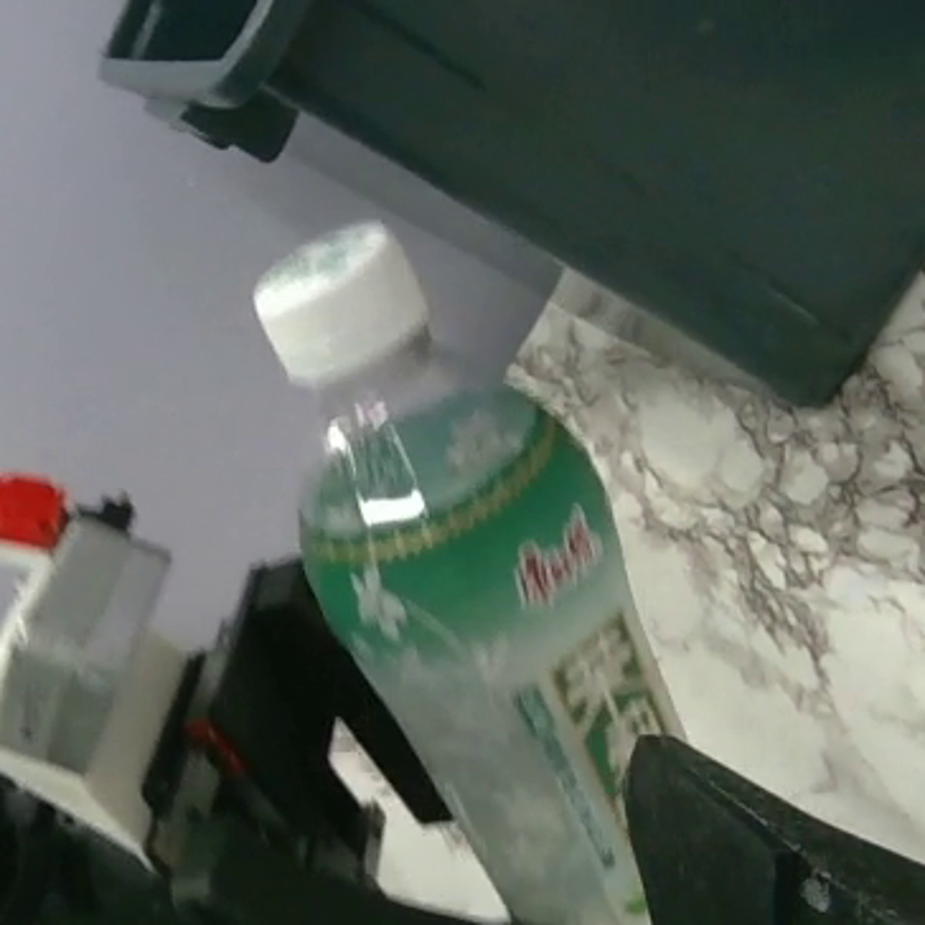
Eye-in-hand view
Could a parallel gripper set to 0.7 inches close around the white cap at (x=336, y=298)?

No.

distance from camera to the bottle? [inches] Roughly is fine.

8 inches.

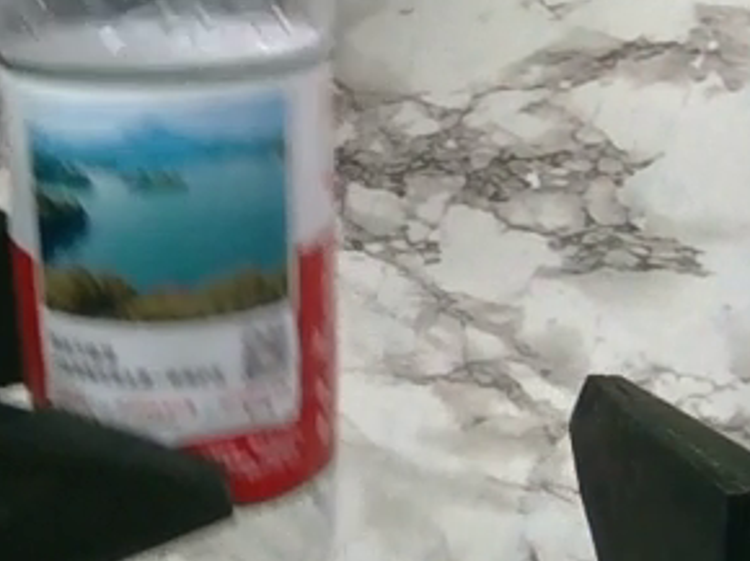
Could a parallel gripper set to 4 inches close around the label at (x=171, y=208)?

Yes.

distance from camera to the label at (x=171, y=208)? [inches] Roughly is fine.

8 inches.

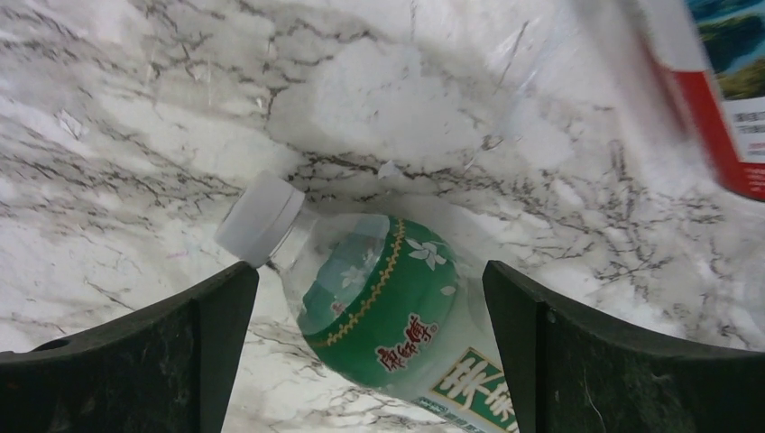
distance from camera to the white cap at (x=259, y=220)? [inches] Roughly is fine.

5 inches.

